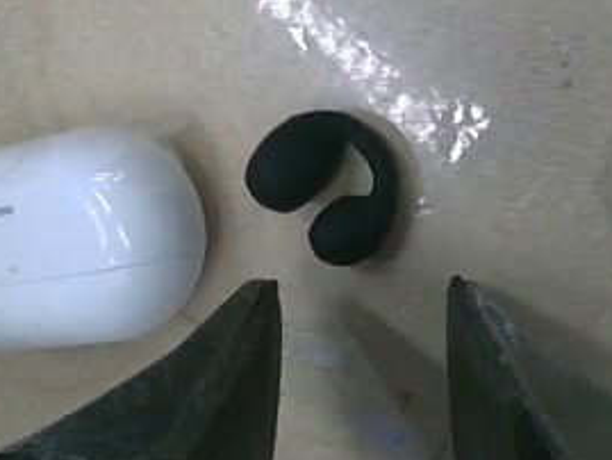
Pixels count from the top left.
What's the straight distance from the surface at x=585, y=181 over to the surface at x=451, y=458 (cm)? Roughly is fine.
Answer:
6 cm
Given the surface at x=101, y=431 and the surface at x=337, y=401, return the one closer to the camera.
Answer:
the surface at x=101, y=431
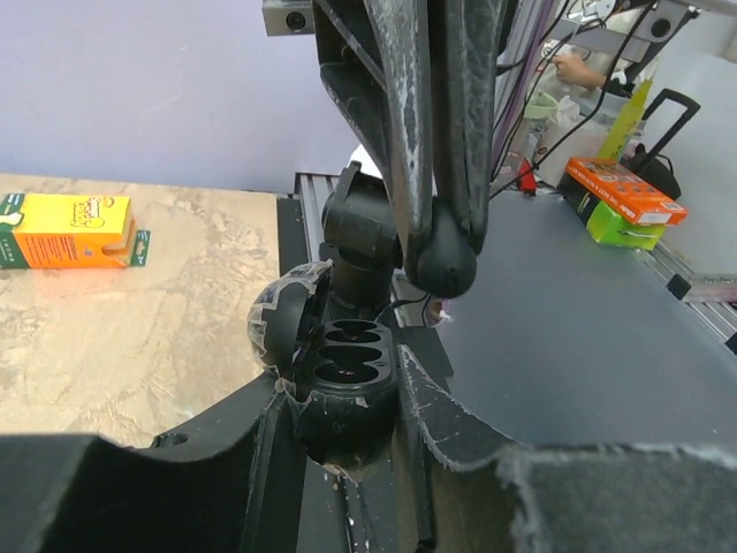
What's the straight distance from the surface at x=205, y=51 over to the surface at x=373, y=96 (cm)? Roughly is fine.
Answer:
55 cm
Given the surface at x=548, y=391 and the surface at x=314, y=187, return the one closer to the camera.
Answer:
the surface at x=548, y=391
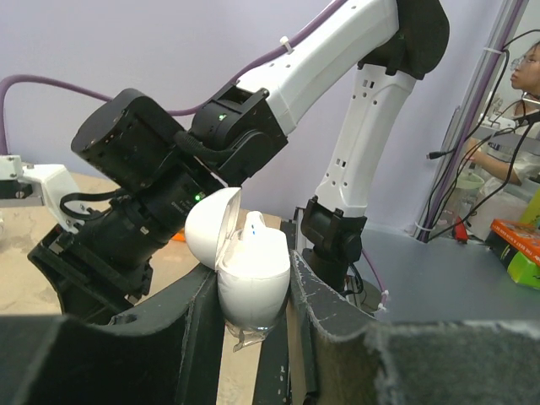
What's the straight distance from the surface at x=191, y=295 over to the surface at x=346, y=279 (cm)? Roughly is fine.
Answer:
50 cm
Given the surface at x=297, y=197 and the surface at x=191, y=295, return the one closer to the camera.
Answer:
the surface at x=191, y=295
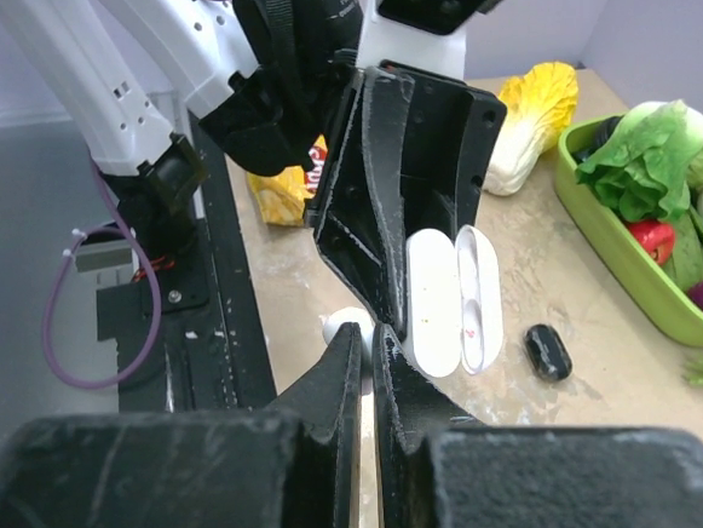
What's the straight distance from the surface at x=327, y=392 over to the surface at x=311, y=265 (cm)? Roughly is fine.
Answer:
50 cm
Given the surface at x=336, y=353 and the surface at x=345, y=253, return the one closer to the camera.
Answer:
the surface at x=336, y=353
